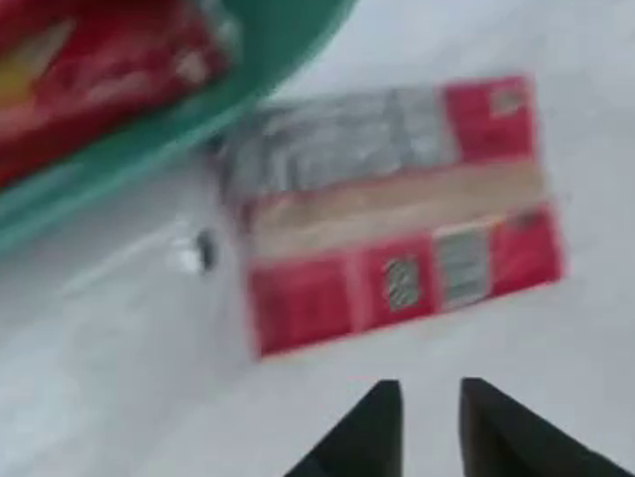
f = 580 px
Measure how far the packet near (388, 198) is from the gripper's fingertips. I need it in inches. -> 6.3
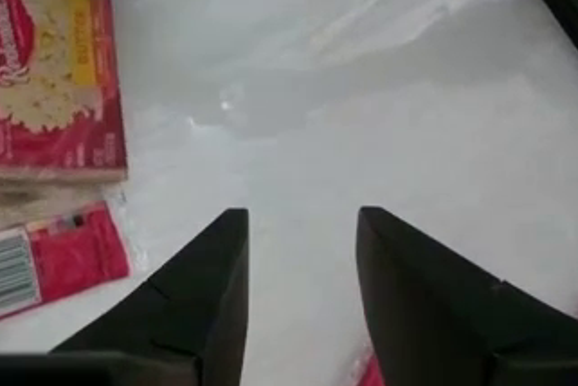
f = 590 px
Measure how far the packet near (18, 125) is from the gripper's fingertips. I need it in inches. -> 9.0
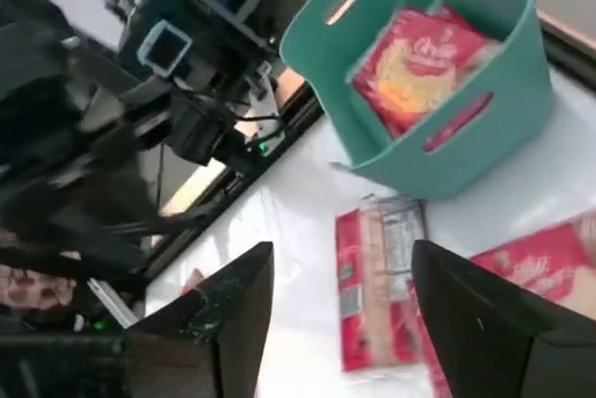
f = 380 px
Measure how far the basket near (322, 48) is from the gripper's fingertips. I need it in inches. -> 15.6
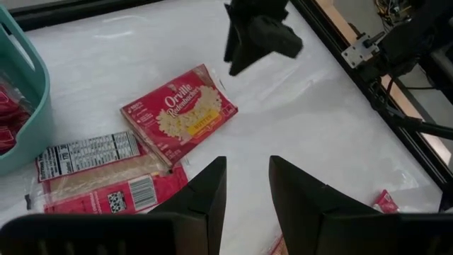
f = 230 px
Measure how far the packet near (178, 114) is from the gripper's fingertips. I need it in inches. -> 9.5
